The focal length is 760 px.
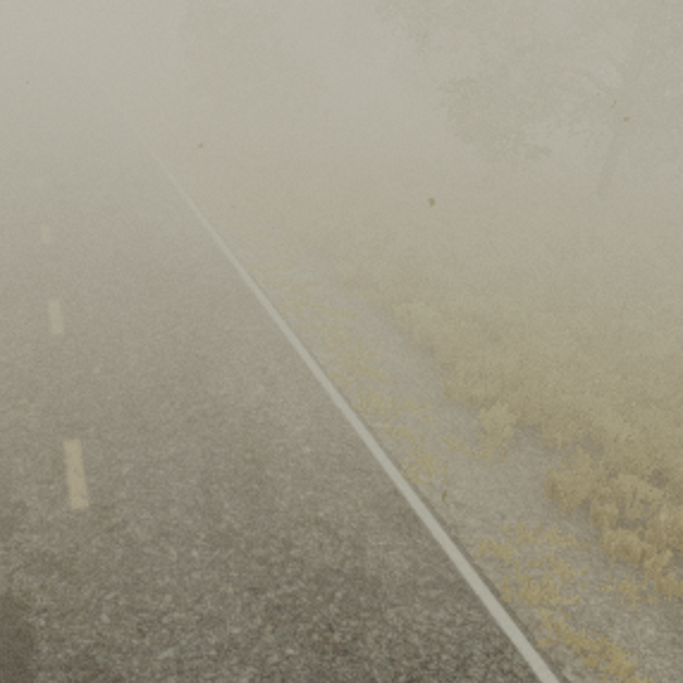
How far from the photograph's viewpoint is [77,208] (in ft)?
64.7

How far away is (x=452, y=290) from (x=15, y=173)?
13.2 m

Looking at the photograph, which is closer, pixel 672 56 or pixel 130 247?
pixel 130 247

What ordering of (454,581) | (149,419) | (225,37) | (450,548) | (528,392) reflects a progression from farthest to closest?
(225,37) > (528,392) > (149,419) > (450,548) > (454,581)

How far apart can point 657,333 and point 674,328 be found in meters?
0.47

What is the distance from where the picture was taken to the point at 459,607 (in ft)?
23.1

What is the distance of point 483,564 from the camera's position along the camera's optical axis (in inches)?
312

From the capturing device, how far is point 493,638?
6.66 metres

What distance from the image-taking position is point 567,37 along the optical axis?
29.4m

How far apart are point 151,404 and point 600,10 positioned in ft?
83.6

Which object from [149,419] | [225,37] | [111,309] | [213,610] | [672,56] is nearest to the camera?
[213,610]

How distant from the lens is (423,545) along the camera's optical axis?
7987 mm

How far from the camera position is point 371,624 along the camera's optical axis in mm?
6690

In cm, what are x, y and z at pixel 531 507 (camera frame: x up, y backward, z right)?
(-208, -917, 239)

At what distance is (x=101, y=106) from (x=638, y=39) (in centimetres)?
2277

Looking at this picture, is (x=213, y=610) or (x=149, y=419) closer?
(x=213, y=610)

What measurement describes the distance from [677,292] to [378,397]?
358 inches

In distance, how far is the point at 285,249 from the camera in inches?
747

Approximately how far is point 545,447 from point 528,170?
2362 cm

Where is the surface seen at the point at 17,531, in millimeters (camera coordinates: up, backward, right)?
(-1914, -7648, -3165)

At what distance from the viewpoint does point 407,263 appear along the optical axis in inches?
680

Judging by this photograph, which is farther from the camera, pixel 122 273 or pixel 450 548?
pixel 122 273
